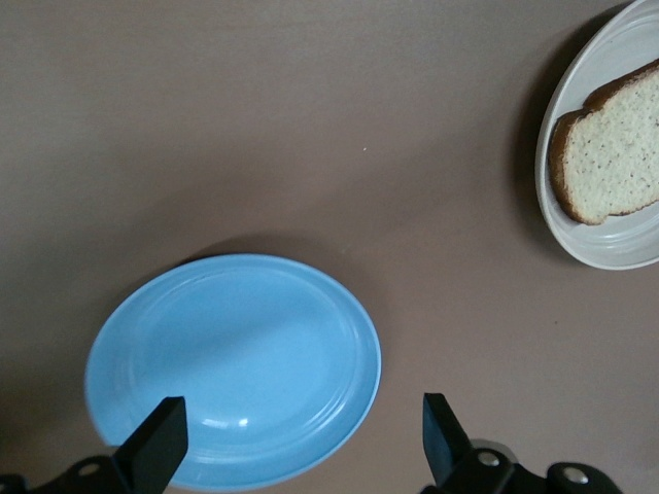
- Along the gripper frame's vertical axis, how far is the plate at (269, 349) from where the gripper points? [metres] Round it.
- 0.02 metres down
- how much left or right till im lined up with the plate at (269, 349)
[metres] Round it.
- 0.04 metres to the left
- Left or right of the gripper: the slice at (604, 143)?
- right
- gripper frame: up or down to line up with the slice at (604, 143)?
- up
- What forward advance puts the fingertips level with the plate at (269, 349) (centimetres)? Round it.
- about 13 centimetres
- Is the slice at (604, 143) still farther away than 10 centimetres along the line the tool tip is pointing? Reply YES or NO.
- YES
